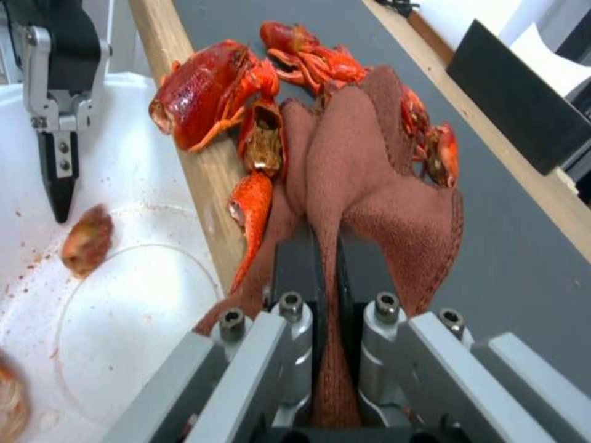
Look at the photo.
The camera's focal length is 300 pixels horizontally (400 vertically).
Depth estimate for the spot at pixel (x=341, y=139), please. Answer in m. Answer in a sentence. The spot at pixel (x=341, y=139) has a depth from the camera of 0.148m.
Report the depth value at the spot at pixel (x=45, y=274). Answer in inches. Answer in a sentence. The estimated depth of the spot at pixel (x=45, y=274) from the camera is 9.6in.
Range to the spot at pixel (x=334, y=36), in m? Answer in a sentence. Looking through the camera, the spot at pixel (x=334, y=36) is about 0.387m away.
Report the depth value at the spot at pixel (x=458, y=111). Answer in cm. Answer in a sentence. Looking through the camera, the spot at pixel (x=458, y=111) is about 48.9cm away.
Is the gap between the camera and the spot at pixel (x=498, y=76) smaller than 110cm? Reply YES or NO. YES
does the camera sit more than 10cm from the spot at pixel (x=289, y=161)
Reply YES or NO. YES
